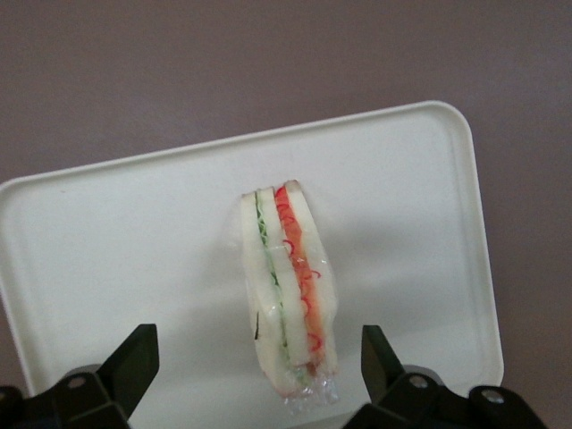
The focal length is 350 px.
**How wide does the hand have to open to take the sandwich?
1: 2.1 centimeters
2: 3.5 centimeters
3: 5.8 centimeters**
3

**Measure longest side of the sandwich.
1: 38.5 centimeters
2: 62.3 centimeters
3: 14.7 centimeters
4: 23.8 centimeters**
3

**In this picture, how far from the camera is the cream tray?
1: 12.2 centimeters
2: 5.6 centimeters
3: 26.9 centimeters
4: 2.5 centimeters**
3

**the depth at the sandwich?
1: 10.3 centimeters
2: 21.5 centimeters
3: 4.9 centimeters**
2

